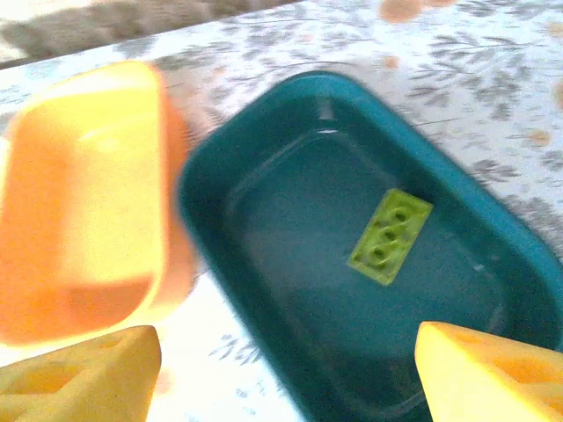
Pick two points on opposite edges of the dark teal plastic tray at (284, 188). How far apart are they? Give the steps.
Physical size ≈ 16.0 cm
Edge pixels: (247, 325), (475, 182)
Size in the image = √((475 - 247)² + (325 - 182)²) = 269 px
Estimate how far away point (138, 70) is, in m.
0.314
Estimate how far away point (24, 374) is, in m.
0.067
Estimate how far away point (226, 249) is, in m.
0.270
